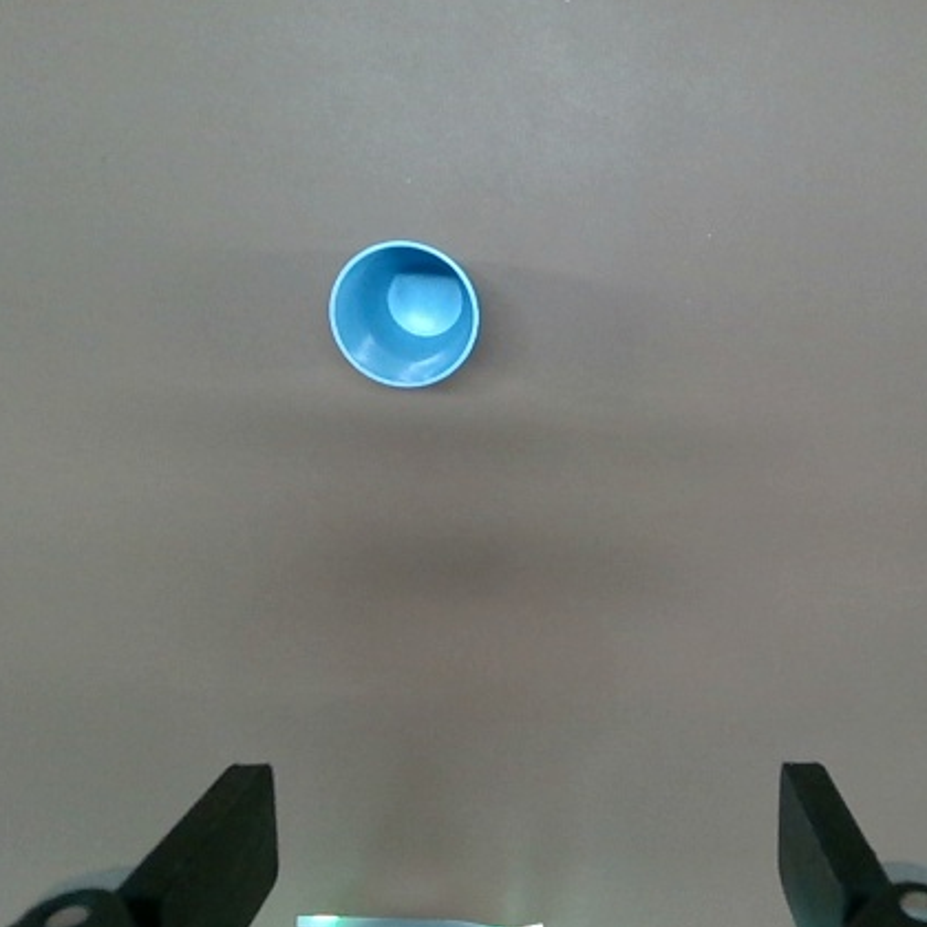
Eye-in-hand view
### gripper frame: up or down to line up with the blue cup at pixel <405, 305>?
up

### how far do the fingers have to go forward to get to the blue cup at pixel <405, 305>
around 40.8 cm

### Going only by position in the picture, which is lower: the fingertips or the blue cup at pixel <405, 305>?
the fingertips

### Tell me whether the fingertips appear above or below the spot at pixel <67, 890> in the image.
above

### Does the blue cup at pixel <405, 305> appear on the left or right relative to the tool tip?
left

